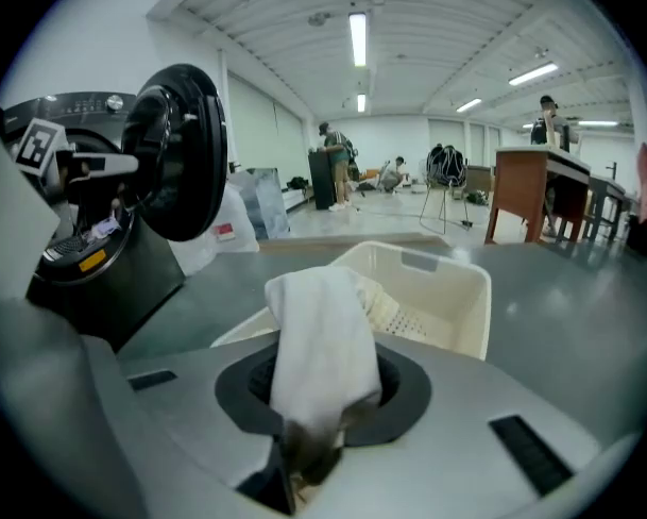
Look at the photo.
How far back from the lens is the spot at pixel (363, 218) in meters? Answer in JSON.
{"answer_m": 2.20}
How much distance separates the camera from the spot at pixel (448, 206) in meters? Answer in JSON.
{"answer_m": 2.23}
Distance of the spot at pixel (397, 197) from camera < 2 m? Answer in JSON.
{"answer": false}
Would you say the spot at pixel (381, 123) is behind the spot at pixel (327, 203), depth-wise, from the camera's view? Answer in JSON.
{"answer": true}
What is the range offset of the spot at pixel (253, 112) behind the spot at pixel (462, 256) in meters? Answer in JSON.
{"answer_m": 1.60}
